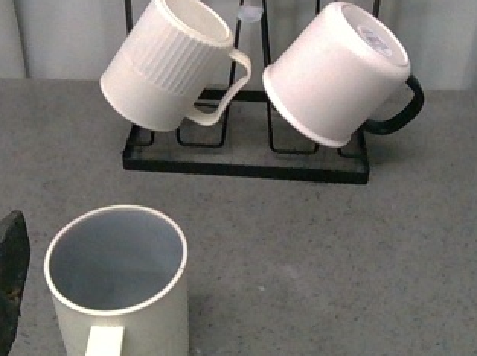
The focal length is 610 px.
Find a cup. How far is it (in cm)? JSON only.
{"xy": [116, 259], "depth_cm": 39.4}
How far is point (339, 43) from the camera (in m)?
0.460
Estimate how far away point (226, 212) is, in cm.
51.5
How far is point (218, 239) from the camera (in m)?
0.487
